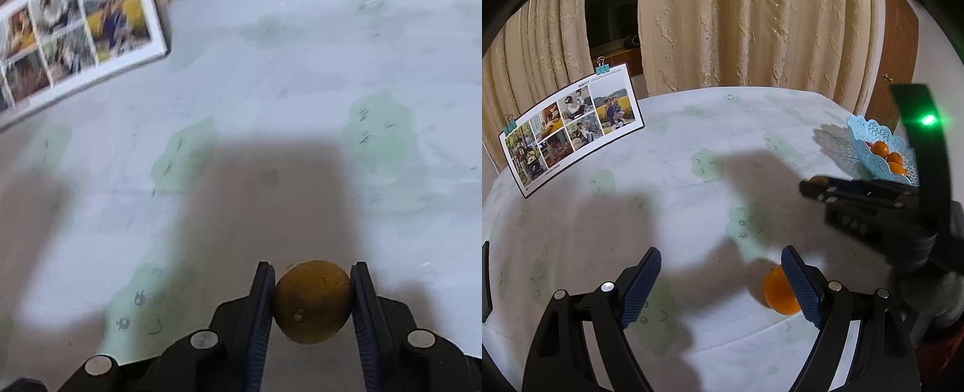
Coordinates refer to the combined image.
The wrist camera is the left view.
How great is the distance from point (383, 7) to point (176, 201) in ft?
0.972

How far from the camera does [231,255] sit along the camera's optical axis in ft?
0.556

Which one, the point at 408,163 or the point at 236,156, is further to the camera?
the point at 236,156

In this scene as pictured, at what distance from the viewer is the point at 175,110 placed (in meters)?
0.272

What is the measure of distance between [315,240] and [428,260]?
0.053m

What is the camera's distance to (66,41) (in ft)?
1.112

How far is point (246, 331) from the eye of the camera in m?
0.088

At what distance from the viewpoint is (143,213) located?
206mm

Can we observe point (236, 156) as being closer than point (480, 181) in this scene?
No

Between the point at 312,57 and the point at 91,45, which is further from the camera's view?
the point at 91,45

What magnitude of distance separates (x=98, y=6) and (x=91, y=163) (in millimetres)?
194

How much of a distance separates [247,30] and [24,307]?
323 millimetres

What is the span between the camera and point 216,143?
0.752 ft

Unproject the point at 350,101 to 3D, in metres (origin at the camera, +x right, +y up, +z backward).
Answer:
(0.072, 0.064, -0.223)

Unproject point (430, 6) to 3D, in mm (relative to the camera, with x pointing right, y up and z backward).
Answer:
(196, 206, -299)

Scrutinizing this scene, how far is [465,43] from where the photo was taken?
0.241 metres

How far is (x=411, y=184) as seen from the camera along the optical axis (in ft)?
0.542
